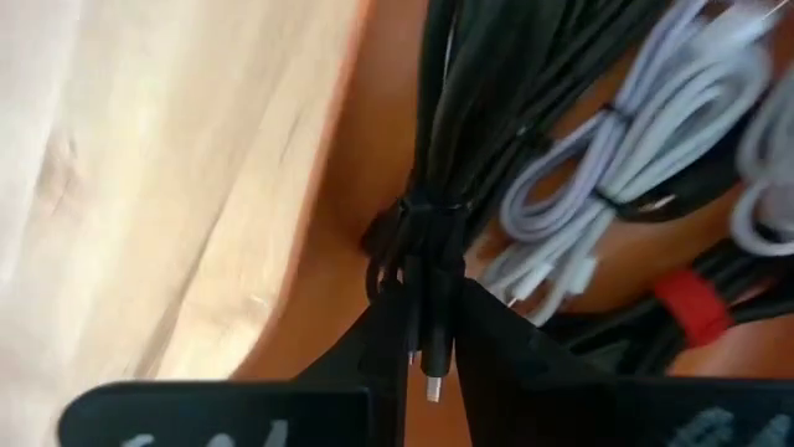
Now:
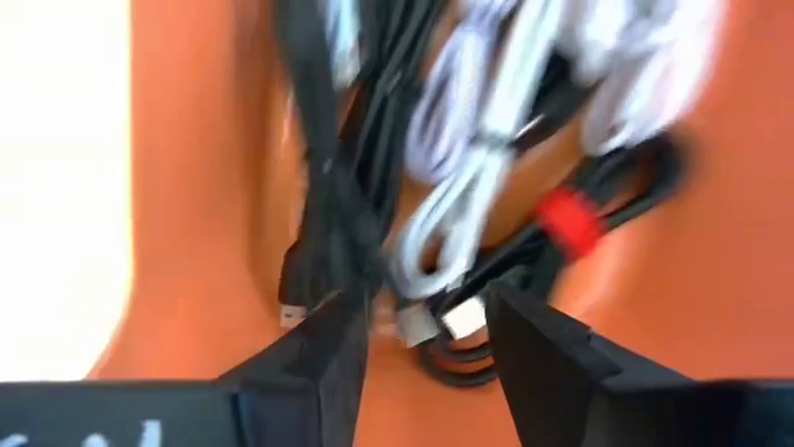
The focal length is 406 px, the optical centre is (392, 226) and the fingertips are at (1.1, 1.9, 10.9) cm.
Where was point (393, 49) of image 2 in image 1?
[539, 98]
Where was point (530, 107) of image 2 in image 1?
[660, 184]
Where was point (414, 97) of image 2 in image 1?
[540, 151]
